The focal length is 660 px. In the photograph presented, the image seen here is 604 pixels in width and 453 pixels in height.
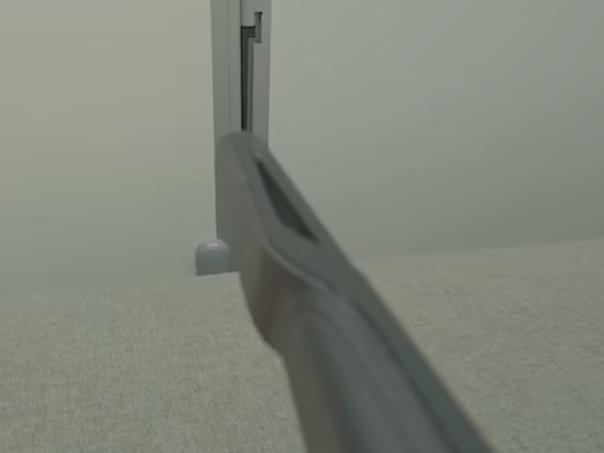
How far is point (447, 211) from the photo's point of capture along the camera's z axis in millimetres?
886

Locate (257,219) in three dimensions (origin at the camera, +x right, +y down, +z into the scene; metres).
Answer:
(-0.006, -0.001, 0.087)

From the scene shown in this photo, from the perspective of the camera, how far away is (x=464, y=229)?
90.5 cm

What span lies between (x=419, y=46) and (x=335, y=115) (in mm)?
119

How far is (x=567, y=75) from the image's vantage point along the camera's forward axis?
0.847 meters

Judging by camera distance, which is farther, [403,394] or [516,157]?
[516,157]

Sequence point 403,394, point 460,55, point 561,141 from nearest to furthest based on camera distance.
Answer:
1. point 403,394
2. point 460,55
3. point 561,141

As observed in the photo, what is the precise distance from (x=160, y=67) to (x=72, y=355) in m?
0.380

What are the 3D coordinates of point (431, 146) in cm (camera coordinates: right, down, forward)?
(14.7, -9.5, 83.8)

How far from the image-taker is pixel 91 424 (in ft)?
1.132

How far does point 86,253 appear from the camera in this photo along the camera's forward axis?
757mm

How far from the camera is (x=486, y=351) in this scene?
0.426 meters

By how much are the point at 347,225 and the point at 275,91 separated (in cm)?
19.7

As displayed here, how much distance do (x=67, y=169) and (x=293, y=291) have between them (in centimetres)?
67.5

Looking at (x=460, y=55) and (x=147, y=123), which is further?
(x=460, y=55)

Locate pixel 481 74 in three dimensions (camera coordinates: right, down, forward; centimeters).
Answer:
(20.0, -17.5, 81.4)

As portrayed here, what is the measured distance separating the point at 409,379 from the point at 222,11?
0.658m

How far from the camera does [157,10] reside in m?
0.656

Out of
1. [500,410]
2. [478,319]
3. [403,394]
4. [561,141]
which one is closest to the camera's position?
[403,394]

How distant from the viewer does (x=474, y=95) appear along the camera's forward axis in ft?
2.703

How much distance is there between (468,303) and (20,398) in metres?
0.282

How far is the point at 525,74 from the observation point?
32.67 inches
